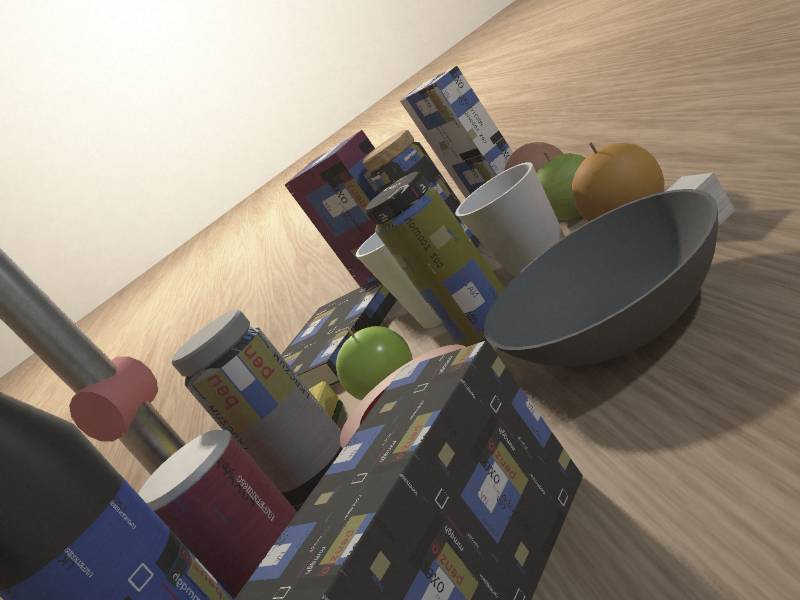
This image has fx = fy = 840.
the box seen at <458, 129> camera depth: 919 mm
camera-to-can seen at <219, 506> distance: 506 mm
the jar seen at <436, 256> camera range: 668 mm
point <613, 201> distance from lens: 678 mm
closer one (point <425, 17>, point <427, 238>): Point <427, 238>
